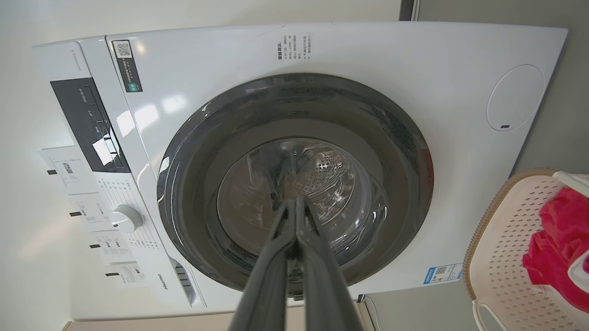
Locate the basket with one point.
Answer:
[506,239]

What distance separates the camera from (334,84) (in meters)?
0.231
